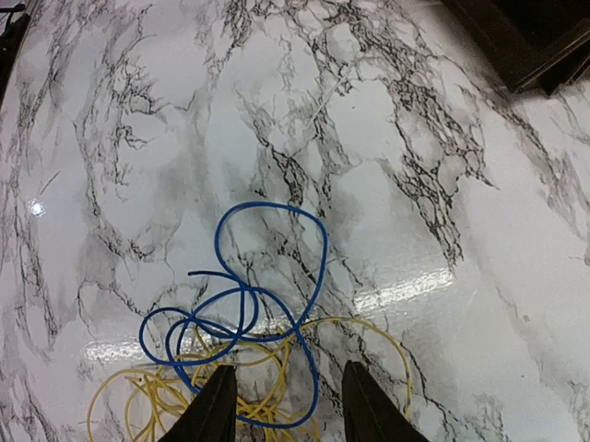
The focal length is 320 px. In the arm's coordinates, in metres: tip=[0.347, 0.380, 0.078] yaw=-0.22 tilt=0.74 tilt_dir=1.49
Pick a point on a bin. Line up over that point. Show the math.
Bin: pixel (525, 46)
Where the gripper would land: (305, 352)
Error right in the picture ~ 0.138 m
Error up in the picture ~ 0.153 m
Picture right, in the arm's axes = (cos(yaw), sin(yaw)) = (cos(-0.22), sin(-0.22)) = (0.976, -0.218)
Picture up, in the arm's axes = (-sin(yaw), cos(yaw)) = (0.218, 0.976)
Move = error right * picture right + error up * picture up = 0.138 * (0.976, -0.218) + 0.153 * (0.218, 0.976) = (0.168, 0.119) m
Target = tip + move = (0.347, 0.380) + (0.168, 0.119) = (0.515, 0.499) m
Length of the move = sqrt(0.168**2 + 0.119**2) = 0.206 m
Lined up before the move (within 0.02 m)? 0.206 >= 0.02, so no
